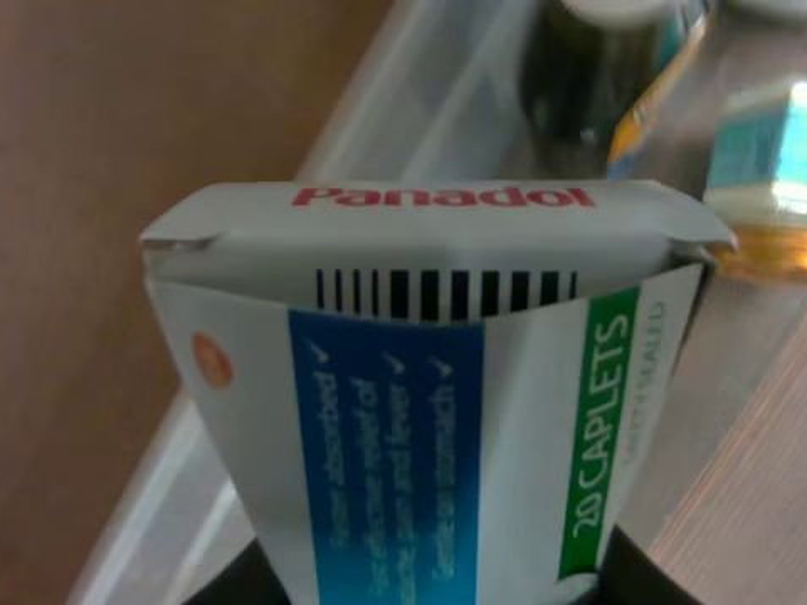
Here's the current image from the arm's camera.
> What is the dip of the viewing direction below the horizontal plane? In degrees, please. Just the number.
74
